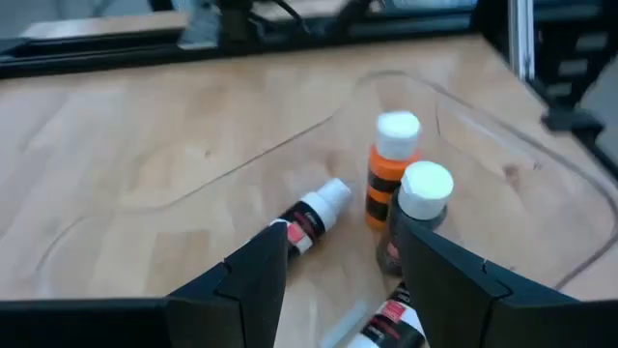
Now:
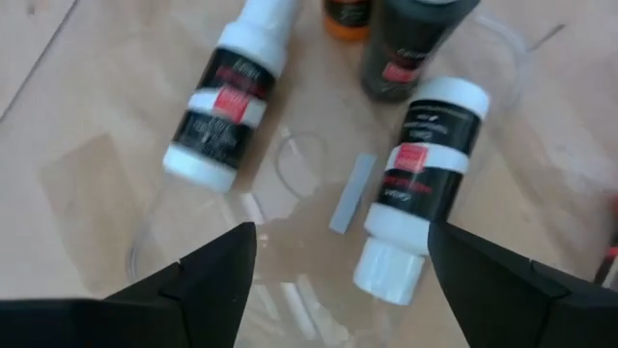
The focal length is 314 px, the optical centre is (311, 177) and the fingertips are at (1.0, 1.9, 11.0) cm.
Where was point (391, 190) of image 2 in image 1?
[373, 327]
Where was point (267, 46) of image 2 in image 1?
[328, 211]
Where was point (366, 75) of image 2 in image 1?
[380, 251]
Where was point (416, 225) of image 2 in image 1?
out of view
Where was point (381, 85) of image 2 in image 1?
[386, 258]
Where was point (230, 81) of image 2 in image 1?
[298, 220]
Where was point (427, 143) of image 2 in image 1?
[406, 305]
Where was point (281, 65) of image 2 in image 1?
[331, 224]
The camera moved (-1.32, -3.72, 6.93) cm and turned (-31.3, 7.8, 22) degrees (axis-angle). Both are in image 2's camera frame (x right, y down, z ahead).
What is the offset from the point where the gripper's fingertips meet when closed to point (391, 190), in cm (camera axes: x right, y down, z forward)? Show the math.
Same point in image 1: (373, 327)
Lens distortion: small
Without the rotation = (373, 327) rotated by (31.3, -7.8, -22) degrees = (342, 125)
Disparity in y = 125 - 190 = -65 px
Pixels from centre = 125 - 177 = -52 px
Depth = (focal length * move down - pixels from centre * move ahead) / disparity = (314 * (-3.72) - (-52) * 6.93) / (-65) = (-1168.08 - (-360.36)) / (-65) = -807.72 / (-65) = 12.4 cm
Right of the camera = (x - centre x) * depth / focal length = (391 - 311) * 12.4 / 314 = 3.2 cm
Down from the camera = (y - centre y) * depth / focal length = (190 - 177) * 12.4 / 314 = 0.5 cm
Offset = (right, down, depth) - fingertips = (3.2, 0.5, 12.4) - (1.0, 1.9, 11.0) = (2.2, -1.4, 1.4) cm
Would closing now pinch that exact spot? no
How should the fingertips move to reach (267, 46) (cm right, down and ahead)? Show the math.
Same point in image 1: (328, 211)
Lens distortion: small, but the point shifts too little to triangulate reliably
Depth by eye ≈ 14.6 cm
Right of the camera = (x - centre x) * depth / focal length = (267 - 311) * 14.6 / 314 = -2.0 cm
Down from the camera = (y - centre y) * depth / focal length = (46 - 177) * 14.6 / 314 = -6.1 cm
Offset = (right, down, depth) - fingertips = (-2.0, -6.1, 14.6) - (1.0, 1.9, 11.0) = (-3.0, -8.0, 3.6) cm
Would closing now pinch that exact spot? no
